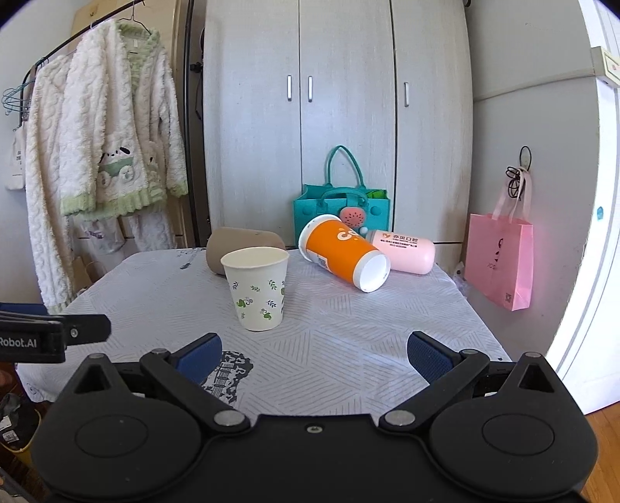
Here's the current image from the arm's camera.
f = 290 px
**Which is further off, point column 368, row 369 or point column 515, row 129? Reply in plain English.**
point column 515, row 129

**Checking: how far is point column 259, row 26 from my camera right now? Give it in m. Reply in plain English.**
It's 0.749 metres away.

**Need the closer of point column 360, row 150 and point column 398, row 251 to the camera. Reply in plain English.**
Point column 398, row 251, it seems.

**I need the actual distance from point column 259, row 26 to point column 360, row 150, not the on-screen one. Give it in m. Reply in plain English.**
About 0.621 metres apart.

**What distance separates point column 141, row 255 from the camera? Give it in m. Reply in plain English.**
About 0.517 metres.

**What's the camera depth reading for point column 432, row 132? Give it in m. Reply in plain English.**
Maybe 0.953 metres.

